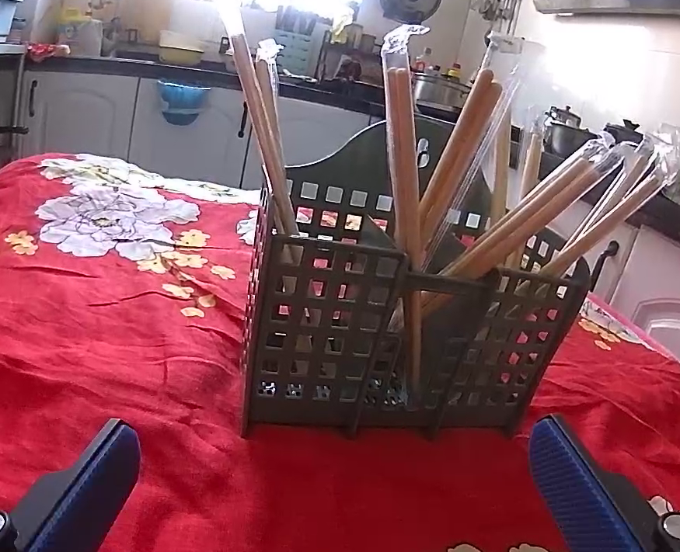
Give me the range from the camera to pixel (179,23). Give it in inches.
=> Depth: 71.9 inches.
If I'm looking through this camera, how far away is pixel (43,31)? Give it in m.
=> The depth is 1.503 metres.
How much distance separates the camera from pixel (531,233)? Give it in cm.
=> Roughly 20.2 centimetres from the viewpoint.
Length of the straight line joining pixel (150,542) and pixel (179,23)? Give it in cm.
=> Straight line: 216.6 centimetres.
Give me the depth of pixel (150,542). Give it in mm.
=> It's roughly 152 millimetres from the lens.
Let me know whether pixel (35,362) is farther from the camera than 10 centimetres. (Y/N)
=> Y
